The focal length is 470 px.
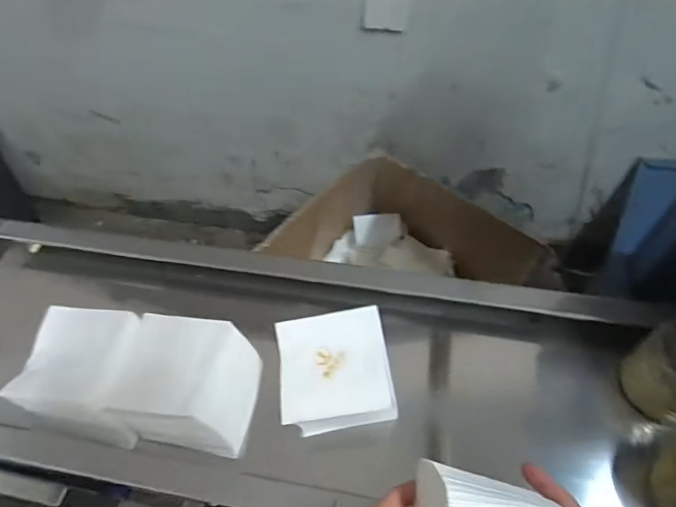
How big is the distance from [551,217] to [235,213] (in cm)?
111.1

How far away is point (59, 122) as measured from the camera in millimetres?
1658

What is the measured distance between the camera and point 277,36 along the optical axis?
4.433ft

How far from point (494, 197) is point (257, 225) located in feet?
2.871

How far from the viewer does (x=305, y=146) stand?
4.986 ft

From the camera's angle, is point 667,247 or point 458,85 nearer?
point 667,247

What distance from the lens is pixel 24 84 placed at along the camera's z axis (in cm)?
152.7

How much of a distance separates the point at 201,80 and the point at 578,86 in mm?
1098

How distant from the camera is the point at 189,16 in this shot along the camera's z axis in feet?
4.437

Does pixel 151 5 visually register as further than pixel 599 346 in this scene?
Yes

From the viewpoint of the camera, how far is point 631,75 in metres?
1.118

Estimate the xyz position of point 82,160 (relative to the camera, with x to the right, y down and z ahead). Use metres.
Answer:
(-0.969, -0.355, 1.803)

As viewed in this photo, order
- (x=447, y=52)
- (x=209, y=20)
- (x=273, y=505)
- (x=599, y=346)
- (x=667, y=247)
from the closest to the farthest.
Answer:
1. (x=273, y=505)
2. (x=599, y=346)
3. (x=667, y=247)
4. (x=447, y=52)
5. (x=209, y=20)

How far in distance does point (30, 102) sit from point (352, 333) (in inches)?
63.29

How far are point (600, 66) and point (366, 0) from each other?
545 mm

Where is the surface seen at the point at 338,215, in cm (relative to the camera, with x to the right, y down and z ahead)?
(0.2, -8.7, 106.6)

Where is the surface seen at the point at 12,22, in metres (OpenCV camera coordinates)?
(-0.929, -0.659, 1.362)

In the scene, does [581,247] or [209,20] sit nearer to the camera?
[209,20]

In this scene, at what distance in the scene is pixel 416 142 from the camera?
1.491 meters

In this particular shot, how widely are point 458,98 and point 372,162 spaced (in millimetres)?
477

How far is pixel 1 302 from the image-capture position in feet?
2.444

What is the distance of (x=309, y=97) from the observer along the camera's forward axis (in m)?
1.437

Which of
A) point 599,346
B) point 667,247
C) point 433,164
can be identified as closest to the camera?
point 599,346
